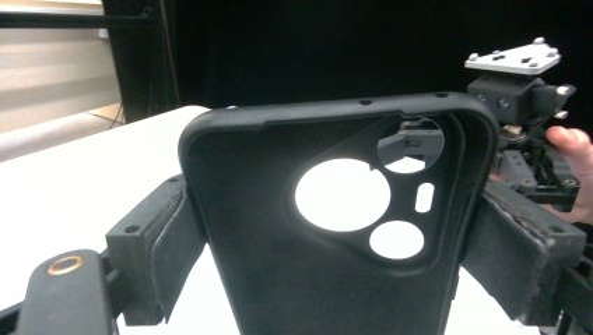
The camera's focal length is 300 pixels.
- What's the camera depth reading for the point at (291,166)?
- Approx. 7.6 cm.
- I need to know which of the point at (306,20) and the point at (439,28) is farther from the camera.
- The point at (306,20).
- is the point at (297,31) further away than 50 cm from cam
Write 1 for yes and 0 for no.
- 1
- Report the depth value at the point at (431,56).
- Approx. 96.3 cm.
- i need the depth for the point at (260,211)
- Approx. 8.0 cm.
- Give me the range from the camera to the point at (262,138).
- Approx. 7.4 cm.
